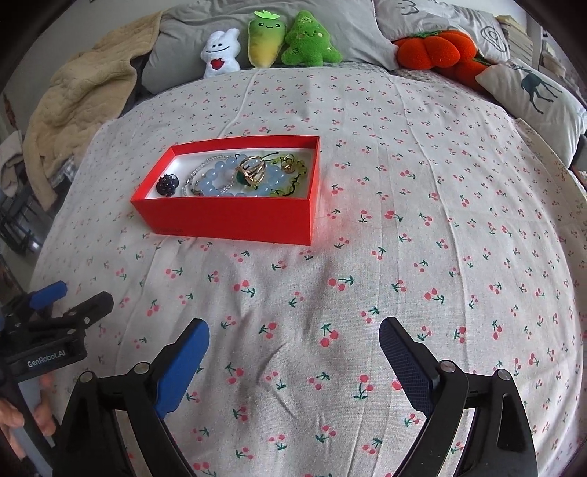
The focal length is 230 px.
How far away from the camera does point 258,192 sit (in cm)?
18.3

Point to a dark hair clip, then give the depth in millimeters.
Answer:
(167, 184), 191 millimeters

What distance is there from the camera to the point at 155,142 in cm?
32.5

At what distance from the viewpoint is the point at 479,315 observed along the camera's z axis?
0.466 ft

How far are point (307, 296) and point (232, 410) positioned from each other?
10.3 centimetres

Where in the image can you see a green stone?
(243, 178)

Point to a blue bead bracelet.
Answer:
(217, 181)

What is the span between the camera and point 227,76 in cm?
38.5

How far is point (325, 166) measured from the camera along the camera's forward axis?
0.249 m

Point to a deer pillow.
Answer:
[535,91]

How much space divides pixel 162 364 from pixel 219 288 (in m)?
0.116

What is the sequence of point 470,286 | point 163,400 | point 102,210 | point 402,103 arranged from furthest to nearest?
point 402,103
point 102,210
point 470,286
point 163,400

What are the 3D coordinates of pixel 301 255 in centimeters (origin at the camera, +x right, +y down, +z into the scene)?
(0.6, -0.2, 19.2)

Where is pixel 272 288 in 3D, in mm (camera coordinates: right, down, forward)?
(-18, 25, 180)

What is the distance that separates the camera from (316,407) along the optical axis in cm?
12.3

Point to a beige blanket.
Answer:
[80, 98]

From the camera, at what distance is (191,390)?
0.444 feet

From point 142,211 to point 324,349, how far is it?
0.697 feet

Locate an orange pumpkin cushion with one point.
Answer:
(433, 50)

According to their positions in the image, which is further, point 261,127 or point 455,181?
point 261,127

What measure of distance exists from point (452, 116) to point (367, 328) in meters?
0.420

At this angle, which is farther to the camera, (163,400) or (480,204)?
(480,204)

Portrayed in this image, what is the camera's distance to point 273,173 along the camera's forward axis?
0.634 ft
